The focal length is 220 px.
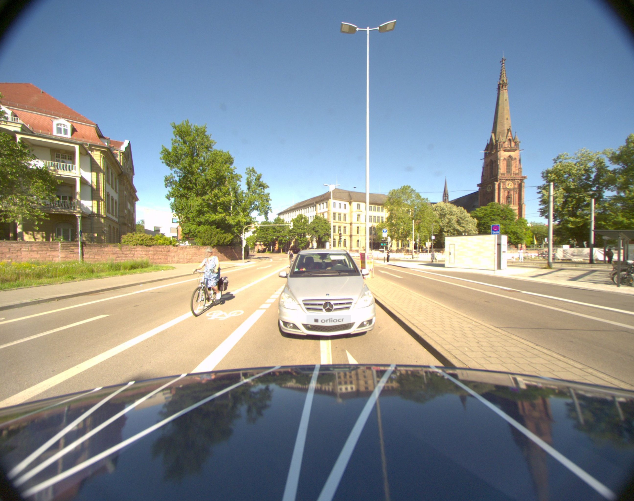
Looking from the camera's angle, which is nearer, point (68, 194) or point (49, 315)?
point (49, 315)

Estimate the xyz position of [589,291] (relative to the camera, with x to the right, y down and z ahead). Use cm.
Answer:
(1109, 156, 909)

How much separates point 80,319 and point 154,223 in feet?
279

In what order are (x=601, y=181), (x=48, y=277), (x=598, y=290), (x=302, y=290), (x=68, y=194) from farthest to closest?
(x=601, y=181) → (x=68, y=194) → (x=48, y=277) → (x=598, y=290) → (x=302, y=290)

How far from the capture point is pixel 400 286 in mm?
9937

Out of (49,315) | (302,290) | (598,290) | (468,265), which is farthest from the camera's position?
(468,265)

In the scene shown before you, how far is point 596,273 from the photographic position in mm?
15300

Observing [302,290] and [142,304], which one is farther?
[142,304]

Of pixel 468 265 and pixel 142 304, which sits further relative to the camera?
pixel 468 265

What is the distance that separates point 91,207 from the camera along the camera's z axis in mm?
29412

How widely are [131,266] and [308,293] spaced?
60.6 feet

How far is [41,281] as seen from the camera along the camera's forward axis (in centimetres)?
1117

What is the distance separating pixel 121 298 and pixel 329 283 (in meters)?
9.15

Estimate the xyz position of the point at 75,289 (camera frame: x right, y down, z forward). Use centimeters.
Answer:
(-1087, 163, 998)

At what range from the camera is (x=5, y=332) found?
5100mm

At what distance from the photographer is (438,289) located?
9.43m

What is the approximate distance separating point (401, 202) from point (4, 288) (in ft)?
229

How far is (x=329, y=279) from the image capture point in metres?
4.46

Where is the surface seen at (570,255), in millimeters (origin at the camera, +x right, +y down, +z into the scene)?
(35545, 312, 31429)

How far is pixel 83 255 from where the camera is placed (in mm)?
20258

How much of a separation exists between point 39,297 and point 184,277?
7.16 m

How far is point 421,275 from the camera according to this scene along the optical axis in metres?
15.2

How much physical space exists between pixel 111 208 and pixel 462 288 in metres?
46.1
